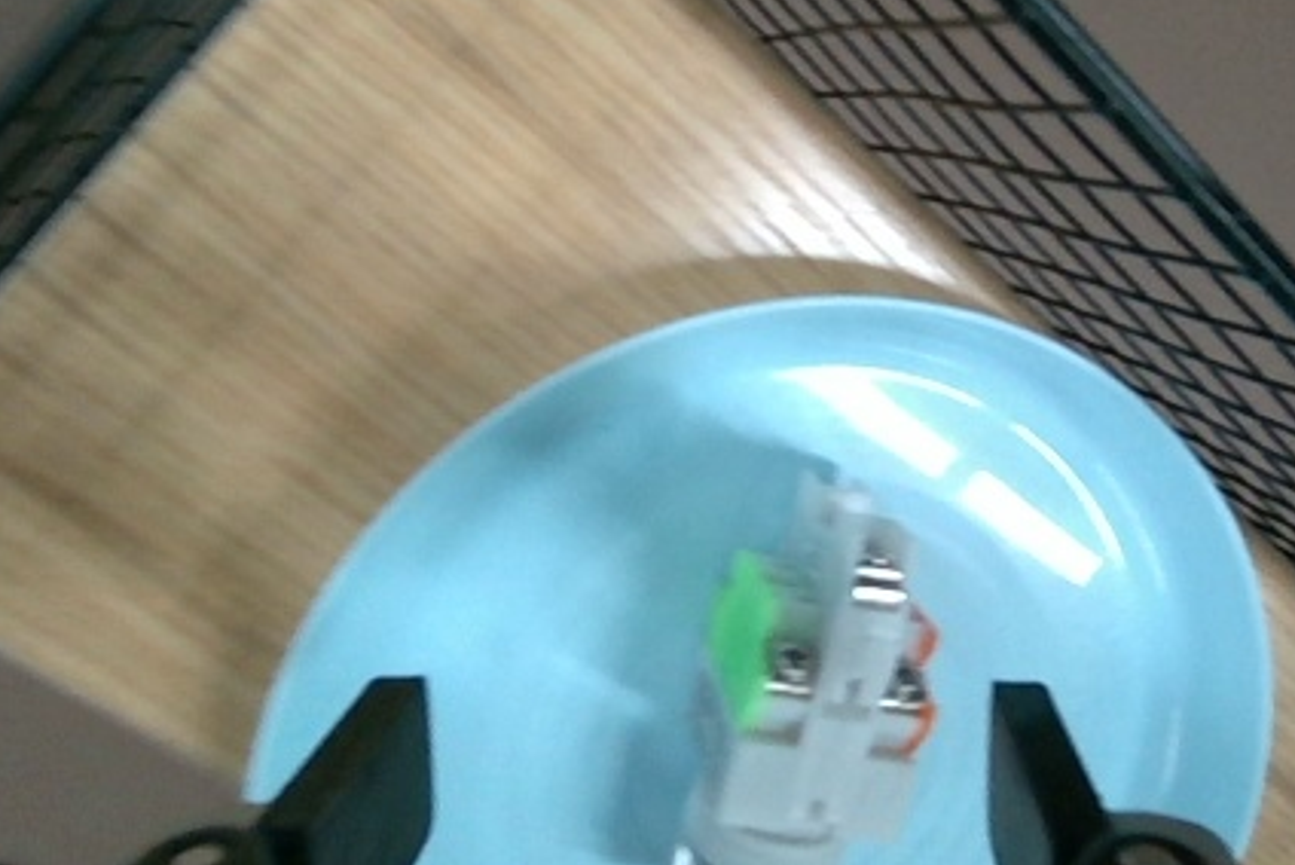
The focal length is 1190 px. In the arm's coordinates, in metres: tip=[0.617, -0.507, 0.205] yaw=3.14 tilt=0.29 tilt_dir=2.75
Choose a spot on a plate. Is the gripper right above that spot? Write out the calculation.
Plate: at (545, 566)
Going straight down, the gripper lands at: (691, 724)
Error right in the picture ≈ -0.018 m
Error up in the picture ≈ 0.015 m
Picture right, in the arm's axes = (cos(yaw), sin(yaw)) = (cos(3.14), sin(3.14)) = (-1.000, 0.002)
Picture up, in the arm's axes = (-sin(yaw), cos(yaw)) = (-0.002, -1.000)
Move = error right * picture right + error up * picture up = -0.018 * (-1.000, 0.002) + 0.015 * (-0.002, -1.000) = (0.018, -0.015) m
Goal = tip + move = (0.617, -0.507) + (0.018, -0.015) = (0.635, -0.522) m
Length of the move = sqrt(0.018^2 + (-0.015)^2) = 0.023 m
Lined up (within 0.02 m)? 0.023 >= 0.02, so no
